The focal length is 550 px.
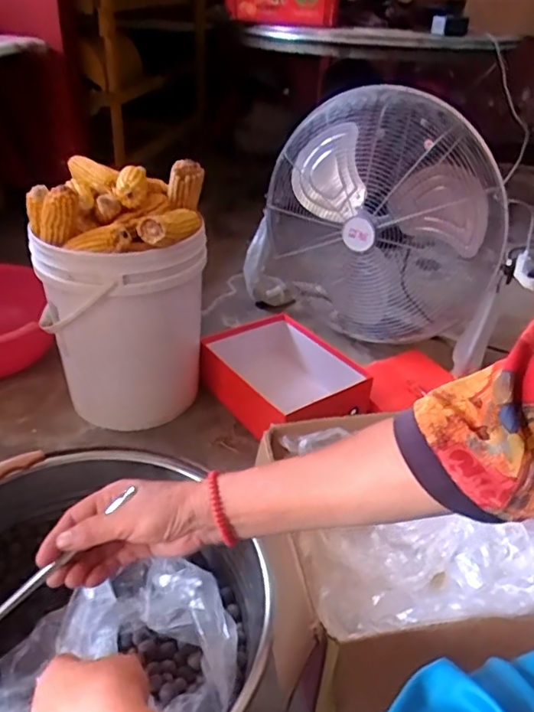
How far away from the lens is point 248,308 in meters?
1.482

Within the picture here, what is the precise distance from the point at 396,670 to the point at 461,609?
0.121m

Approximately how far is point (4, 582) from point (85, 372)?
1.494ft

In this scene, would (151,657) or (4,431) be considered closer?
(151,657)

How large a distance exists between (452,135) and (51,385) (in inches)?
36.61

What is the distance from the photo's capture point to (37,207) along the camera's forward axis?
2.807 feet

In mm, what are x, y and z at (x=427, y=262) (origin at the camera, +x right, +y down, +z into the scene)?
(507, -297, 1731)

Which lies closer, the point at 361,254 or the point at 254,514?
the point at 254,514

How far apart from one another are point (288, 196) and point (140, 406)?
60.3 centimetres

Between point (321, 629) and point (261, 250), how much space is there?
965 mm

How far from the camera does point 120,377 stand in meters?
0.975

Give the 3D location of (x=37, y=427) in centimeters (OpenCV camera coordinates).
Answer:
(-44.4, 13.8, 105.6)

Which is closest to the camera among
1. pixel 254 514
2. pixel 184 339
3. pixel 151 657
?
pixel 254 514

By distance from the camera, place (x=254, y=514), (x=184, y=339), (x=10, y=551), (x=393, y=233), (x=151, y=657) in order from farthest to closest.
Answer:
1. (x=393, y=233)
2. (x=184, y=339)
3. (x=10, y=551)
4. (x=151, y=657)
5. (x=254, y=514)

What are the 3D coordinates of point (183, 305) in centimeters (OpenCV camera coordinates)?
(-14.6, -9.0, 96.4)

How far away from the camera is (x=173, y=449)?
3.305ft

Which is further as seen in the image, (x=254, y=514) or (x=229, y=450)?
(x=229, y=450)

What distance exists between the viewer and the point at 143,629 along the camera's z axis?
1.587 ft

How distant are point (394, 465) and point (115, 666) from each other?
0.708ft

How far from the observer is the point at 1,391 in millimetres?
1121

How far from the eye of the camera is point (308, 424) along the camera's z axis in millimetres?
787

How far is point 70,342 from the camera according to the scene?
910 mm

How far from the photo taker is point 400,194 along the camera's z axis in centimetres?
108.8
